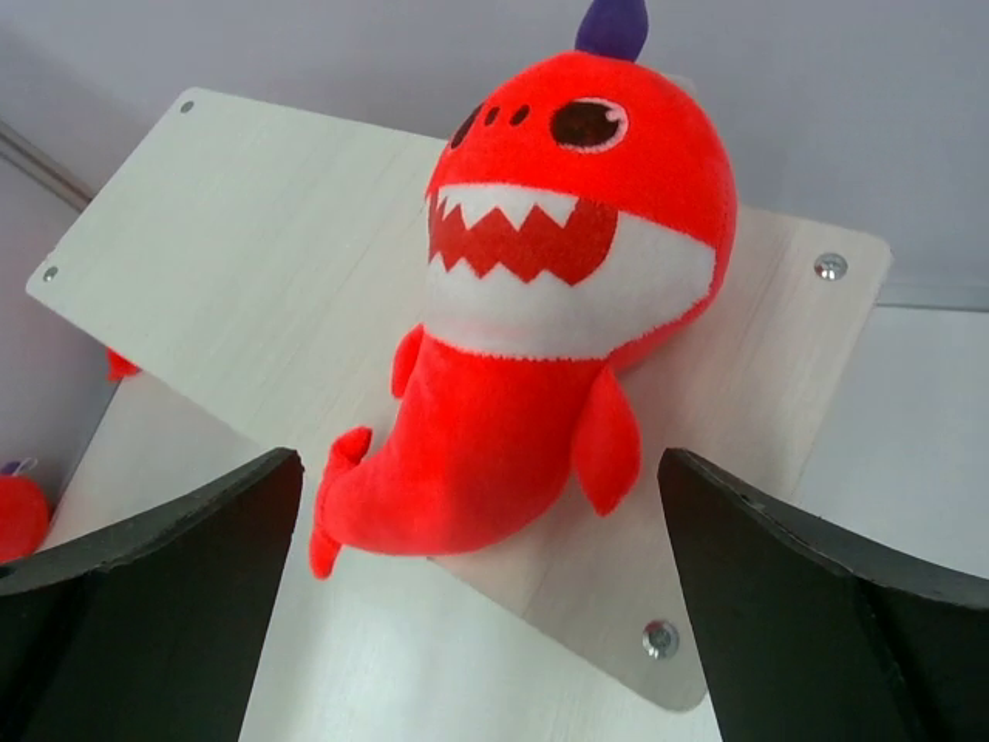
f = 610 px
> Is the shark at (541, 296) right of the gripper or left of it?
right
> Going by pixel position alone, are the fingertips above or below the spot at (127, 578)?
above
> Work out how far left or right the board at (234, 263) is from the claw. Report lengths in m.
0.153 to the left
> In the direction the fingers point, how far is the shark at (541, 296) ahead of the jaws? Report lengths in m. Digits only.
0.056
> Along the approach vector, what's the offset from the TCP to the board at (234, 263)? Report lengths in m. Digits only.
0.207
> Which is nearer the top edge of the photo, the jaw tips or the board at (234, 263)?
the board at (234, 263)
